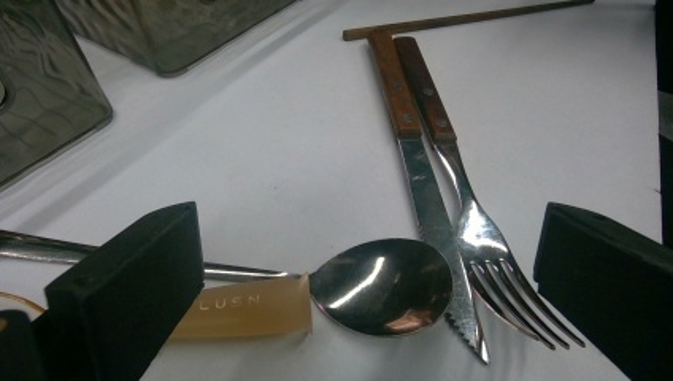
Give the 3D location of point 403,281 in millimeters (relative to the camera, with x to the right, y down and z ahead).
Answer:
(24, 32, 120)

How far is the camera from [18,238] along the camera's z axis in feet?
0.44

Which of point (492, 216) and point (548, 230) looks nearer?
point (548, 230)

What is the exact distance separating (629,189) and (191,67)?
254mm

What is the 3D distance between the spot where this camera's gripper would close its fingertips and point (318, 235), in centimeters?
3.9

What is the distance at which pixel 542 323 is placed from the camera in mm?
123

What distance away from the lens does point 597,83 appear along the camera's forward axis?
236 millimetres

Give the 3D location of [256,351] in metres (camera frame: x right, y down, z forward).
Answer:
(-0.027, 0.055, 0.117)

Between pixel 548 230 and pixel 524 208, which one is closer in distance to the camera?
pixel 548 230

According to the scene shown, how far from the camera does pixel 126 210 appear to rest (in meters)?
0.15

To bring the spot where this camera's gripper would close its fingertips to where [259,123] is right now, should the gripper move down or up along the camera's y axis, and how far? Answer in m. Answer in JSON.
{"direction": "up", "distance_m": 0.044}

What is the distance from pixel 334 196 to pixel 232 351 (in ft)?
0.25

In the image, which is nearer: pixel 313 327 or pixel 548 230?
pixel 548 230

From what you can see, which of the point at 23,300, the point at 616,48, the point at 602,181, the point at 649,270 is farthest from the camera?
the point at 616,48

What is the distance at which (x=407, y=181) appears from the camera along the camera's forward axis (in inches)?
6.63

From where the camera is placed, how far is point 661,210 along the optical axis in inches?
6.63

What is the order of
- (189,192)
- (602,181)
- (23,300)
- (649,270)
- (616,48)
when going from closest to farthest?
(649,270) < (23,300) < (189,192) < (602,181) < (616,48)

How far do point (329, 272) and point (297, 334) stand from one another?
0.02m

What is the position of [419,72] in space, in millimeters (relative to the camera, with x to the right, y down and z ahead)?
(51, -72, 209)

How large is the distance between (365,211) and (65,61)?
147 mm

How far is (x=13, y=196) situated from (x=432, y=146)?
0.634 ft

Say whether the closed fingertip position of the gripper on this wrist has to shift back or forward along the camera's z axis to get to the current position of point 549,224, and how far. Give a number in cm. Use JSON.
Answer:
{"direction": "back", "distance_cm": 3.5}

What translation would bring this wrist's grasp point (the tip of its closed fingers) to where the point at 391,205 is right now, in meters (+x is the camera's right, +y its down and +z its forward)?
(0.016, -0.001, 0.045)

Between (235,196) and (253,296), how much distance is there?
0.06m

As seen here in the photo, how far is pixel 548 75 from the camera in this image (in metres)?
0.24

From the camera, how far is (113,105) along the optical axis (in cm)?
18.7

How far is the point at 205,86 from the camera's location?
202mm
